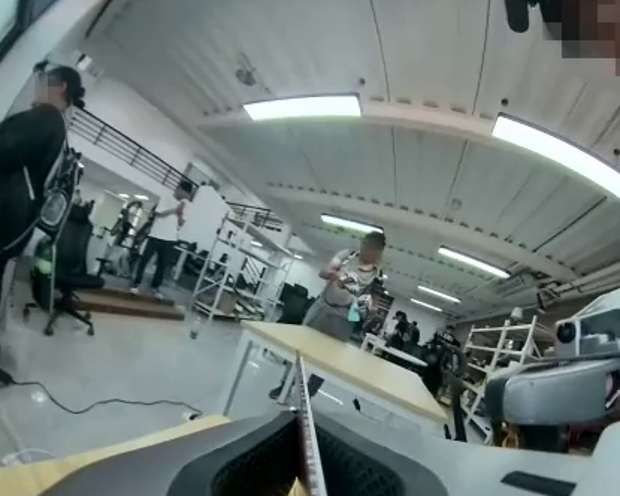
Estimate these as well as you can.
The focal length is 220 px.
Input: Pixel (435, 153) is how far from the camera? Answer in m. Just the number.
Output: 2.270
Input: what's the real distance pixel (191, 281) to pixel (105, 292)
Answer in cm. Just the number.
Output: 299.9
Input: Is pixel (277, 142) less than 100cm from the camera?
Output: Nope
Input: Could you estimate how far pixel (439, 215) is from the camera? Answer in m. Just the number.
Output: 3.259
